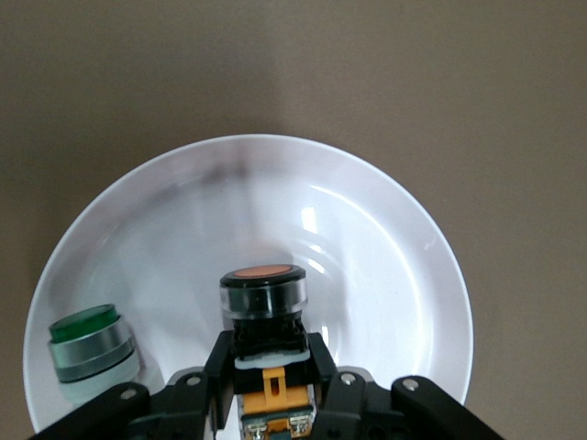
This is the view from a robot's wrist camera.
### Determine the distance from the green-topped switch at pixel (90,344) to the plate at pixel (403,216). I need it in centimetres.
Just about 13.1cm.

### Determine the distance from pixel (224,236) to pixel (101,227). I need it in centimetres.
Just about 4.8cm.

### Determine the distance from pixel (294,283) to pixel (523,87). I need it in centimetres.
Just about 14.6cm.

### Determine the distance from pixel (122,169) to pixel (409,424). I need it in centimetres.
Just about 14.1cm.

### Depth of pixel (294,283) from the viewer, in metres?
About 0.130m from the camera.

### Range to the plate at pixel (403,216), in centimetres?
Estimated at 15.4cm.

